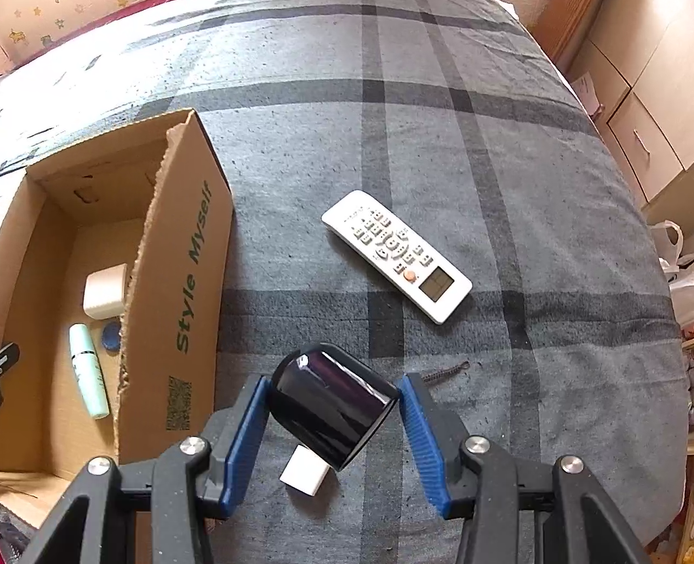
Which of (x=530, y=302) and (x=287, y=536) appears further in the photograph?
(x=530, y=302)

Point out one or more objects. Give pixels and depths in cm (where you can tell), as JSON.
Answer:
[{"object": "thin brown cord", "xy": [445, 371]}, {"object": "small white block", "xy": [305, 472], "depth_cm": 19.5}, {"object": "grey plaid bedcover", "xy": [504, 192], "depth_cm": 31.1}, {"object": "cardboard box", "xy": [180, 267], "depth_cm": 18.8}, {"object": "white remote control", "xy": [396, 256], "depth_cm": 26.4}]

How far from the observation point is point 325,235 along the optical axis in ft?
0.950

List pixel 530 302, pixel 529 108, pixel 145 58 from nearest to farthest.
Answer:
pixel 530 302, pixel 529 108, pixel 145 58

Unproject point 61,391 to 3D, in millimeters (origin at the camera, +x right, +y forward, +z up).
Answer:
(-279, 222, -104)

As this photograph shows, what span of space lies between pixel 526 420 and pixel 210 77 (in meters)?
0.564

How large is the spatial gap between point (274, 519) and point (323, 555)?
0.046m

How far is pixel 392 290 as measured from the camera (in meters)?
0.268

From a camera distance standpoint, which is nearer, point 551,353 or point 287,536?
point 287,536

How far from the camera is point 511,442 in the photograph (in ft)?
0.704

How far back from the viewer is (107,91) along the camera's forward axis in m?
0.412

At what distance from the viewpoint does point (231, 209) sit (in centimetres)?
28.9

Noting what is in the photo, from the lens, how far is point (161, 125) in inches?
7.97

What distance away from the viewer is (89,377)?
209 mm

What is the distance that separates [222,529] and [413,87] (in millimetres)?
516

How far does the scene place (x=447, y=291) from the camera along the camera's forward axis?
25.8 centimetres

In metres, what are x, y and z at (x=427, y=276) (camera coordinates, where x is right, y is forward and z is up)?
(0.064, 0.261, 0.005)

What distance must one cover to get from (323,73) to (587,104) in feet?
3.745
